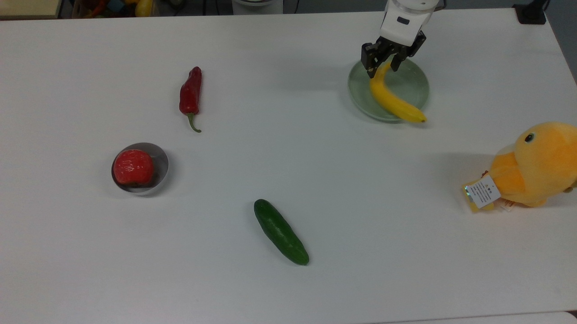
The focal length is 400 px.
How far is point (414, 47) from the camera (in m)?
0.873
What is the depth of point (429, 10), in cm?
72.2
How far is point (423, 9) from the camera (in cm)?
71.3
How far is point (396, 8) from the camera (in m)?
0.722
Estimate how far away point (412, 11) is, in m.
0.716
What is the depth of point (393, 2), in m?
0.726
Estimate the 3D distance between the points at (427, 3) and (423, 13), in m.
0.019
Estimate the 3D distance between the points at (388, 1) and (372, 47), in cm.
11.1
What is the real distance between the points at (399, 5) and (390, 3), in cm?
1.7
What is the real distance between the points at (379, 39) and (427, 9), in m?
0.129
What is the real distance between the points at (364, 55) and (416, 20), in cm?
15.1
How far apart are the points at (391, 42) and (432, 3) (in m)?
0.114
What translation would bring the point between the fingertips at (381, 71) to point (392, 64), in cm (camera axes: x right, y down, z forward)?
2.6, -1.5, -0.1
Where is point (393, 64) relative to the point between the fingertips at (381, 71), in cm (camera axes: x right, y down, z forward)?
2.7, -1.6, -0.1
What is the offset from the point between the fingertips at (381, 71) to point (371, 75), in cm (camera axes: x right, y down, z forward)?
-2.8, 1.5, -2.1
